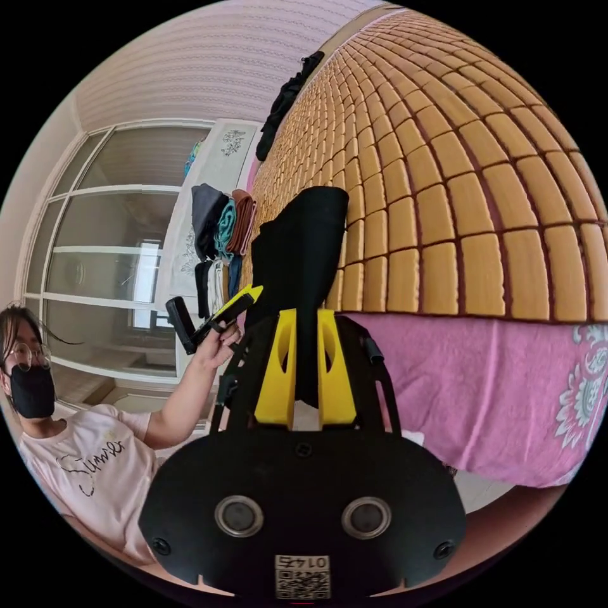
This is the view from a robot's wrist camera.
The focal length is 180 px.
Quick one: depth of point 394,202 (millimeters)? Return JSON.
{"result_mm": 101}
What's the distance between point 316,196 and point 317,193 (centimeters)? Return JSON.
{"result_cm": 0.3}
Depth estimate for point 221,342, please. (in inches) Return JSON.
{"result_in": 12.3}
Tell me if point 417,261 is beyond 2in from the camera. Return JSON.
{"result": true}
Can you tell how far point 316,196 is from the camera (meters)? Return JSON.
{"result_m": 0.141}
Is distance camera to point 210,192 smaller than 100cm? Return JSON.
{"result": true}
